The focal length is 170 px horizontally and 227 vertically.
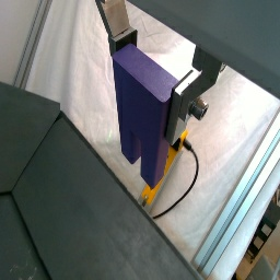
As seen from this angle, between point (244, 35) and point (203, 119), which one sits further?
point (203, 119)

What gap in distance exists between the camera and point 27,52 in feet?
2.58

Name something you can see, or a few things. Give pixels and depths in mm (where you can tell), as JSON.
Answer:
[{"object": "aluminium rail", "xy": [246, 208], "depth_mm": 353}, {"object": "black cable", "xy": [197, 169]}]

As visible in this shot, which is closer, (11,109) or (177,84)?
(177,84)

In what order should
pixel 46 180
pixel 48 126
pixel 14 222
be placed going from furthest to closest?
pixel 48 126 → pixel 46 180 → pixel 14 222

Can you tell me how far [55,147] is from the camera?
0.49 metres

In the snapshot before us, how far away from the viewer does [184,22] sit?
72 mm

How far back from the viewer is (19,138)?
1.449ft

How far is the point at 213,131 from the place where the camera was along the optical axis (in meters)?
0.44

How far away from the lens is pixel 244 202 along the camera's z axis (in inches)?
13.99

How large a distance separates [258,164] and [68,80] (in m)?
0.65

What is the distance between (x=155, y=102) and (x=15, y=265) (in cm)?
36.9

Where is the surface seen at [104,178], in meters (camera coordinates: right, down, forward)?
(-0.082, 0.072, 0.437)

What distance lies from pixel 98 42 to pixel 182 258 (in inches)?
23.24

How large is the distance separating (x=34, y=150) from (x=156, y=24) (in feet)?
1.54

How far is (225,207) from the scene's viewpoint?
0.37m

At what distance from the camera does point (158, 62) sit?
525 millimetres

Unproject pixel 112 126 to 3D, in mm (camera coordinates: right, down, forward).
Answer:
(-79, -36, 551)
